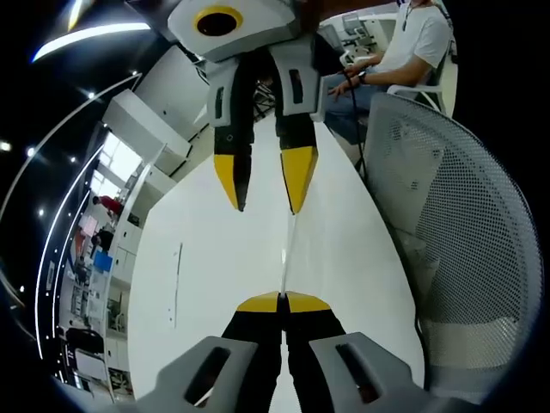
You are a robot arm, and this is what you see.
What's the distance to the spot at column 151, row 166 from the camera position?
About 99.2 inches
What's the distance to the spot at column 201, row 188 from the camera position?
About 27.3 inches
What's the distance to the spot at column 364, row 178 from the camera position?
About 13.0 inches
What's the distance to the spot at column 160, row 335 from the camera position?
About 15.9 inches
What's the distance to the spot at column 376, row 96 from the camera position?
About 8.6 inches
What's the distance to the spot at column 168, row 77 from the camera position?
About 113.7 inches
